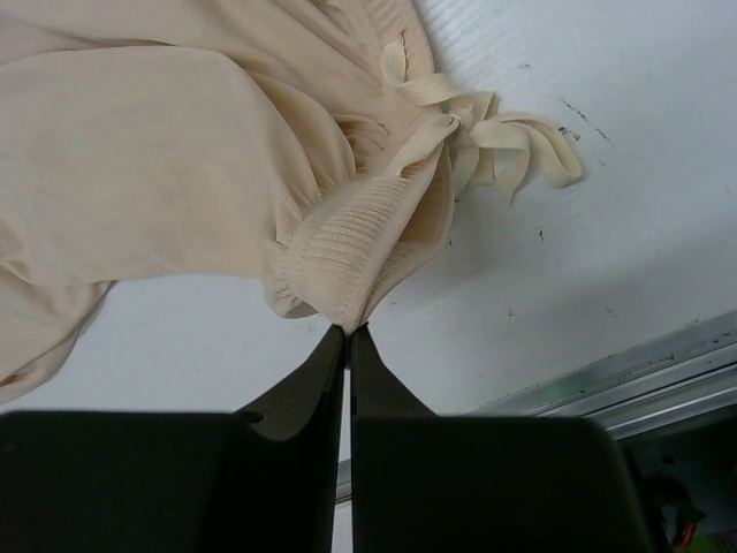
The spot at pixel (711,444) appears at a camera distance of 0.25 metres.
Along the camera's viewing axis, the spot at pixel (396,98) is 0.24 metres out.
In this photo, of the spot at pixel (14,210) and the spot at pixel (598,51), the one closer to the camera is the spot at pixel (598,51).
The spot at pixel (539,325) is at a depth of 0.27 metres.
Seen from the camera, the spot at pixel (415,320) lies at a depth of 0.29 metres.
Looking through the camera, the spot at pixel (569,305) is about 0.26 metres away.
